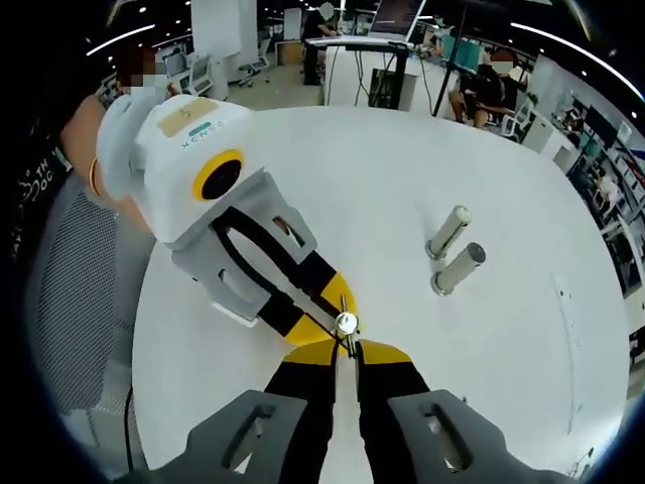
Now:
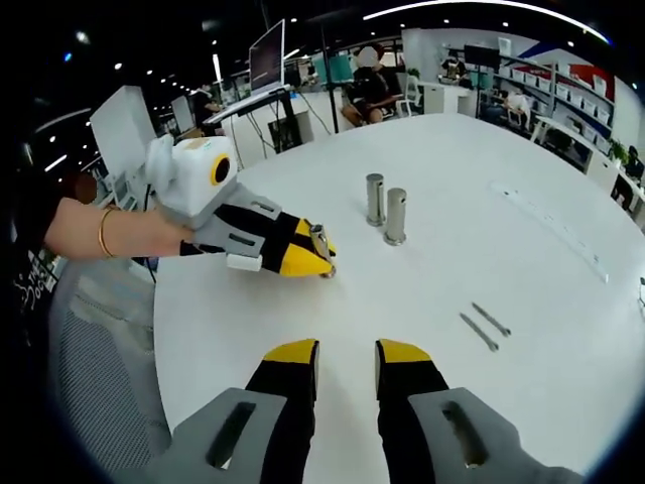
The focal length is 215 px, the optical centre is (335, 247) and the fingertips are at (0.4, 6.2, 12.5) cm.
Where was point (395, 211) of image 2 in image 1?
[462, 268]
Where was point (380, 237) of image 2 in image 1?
[429, 275]
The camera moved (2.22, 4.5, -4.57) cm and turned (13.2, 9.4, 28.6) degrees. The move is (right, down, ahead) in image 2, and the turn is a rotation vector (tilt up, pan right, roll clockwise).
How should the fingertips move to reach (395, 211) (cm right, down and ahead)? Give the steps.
Same point in image 1: (462, 268)
Lens distortion: large, but it has little effect on this depth
Without the rotation = (462, 268) rotated by (-13.2, -9.4, -28.6) degrees = (428, 262)
Parallax in y = 262 − 211 = 51 px
Pixels from centre = 262 − 247 = 15 px
Depth = (focal length × move down − pixels from centre × move ahead) / parallax = (215 × 4.5 − 15 × (-4.57)) / 51 = (967.5 − (-68.55)) / 51 = 1036.05 / 51 = 20.3 cm
Right of the camera ≈ 5.9 cm
Down from the camera ≈ -3.5 cm
Offset = (right, down, depth) − fingertips = (5.9, -3.5, 20.3) − (0.4, 6.2, 12.5) = (5.5, -9.7, 7.8) cm
Between the fingers? no
